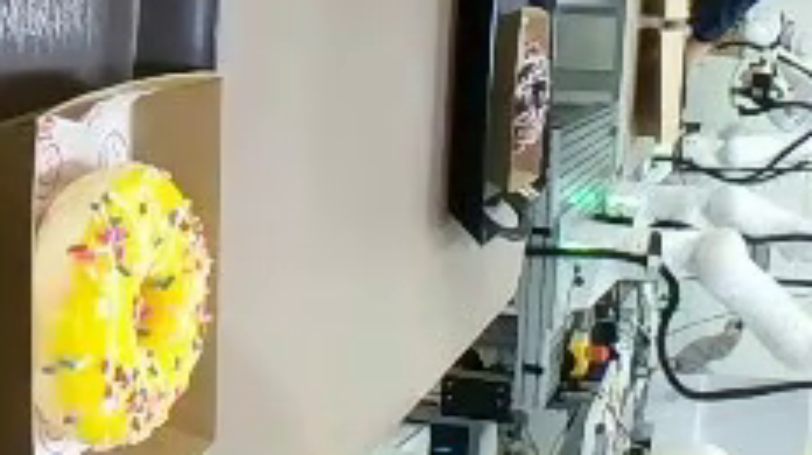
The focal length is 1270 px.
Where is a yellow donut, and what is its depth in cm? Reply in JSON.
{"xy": [120, 264], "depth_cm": 38.4}
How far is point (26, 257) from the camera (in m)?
0.33
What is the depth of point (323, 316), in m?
0.68
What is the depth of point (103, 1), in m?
0.42
